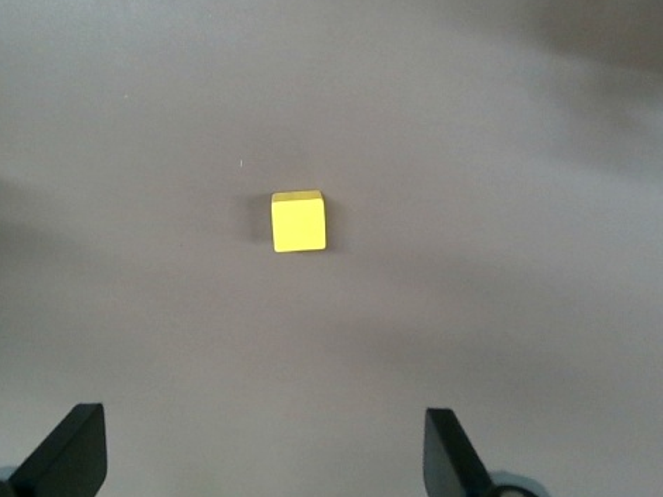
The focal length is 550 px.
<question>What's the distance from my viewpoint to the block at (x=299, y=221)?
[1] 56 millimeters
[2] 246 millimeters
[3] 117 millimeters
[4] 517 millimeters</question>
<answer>[4]</answer>
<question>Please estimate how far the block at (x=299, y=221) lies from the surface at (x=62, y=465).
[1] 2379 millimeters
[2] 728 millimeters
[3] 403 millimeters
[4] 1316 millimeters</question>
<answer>[3]</answer>
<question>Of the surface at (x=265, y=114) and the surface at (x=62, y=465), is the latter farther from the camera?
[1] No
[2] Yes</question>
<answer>[1]</answer>
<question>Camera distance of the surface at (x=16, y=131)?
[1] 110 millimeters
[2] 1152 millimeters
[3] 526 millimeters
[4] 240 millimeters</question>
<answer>[3]</answer>
